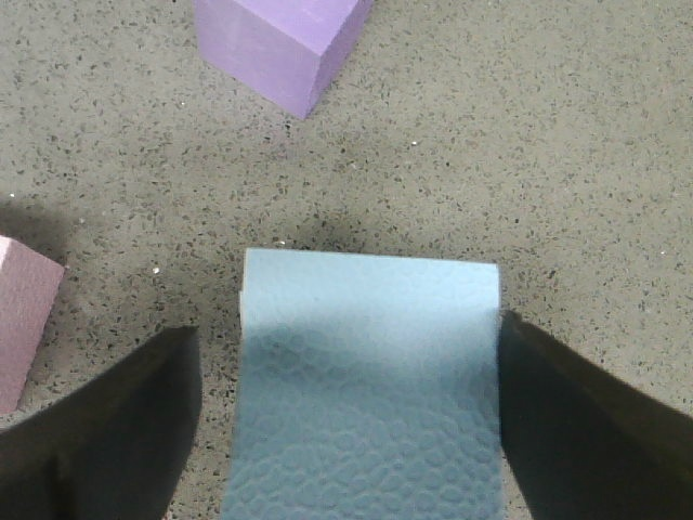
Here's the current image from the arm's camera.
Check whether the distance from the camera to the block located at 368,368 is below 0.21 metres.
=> yes
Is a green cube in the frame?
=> no
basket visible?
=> no
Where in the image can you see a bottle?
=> no bottle in view
